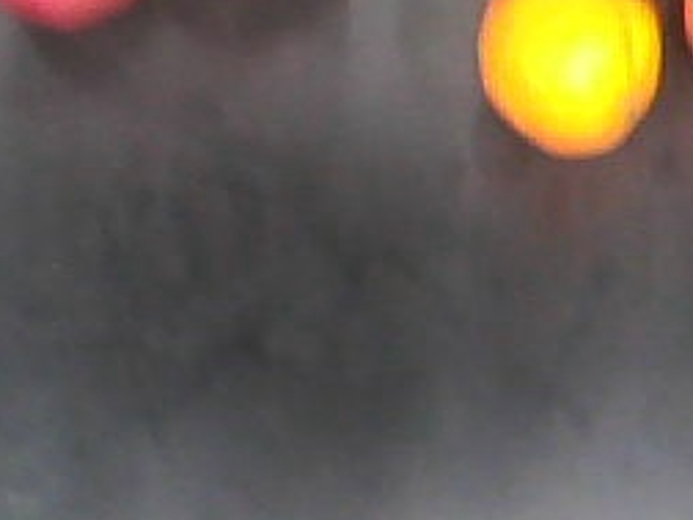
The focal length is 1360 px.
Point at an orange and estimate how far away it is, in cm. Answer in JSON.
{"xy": [570, 23], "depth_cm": 53.7}
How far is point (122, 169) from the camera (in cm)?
59.3
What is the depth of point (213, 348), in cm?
56.1
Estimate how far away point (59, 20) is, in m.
0.592
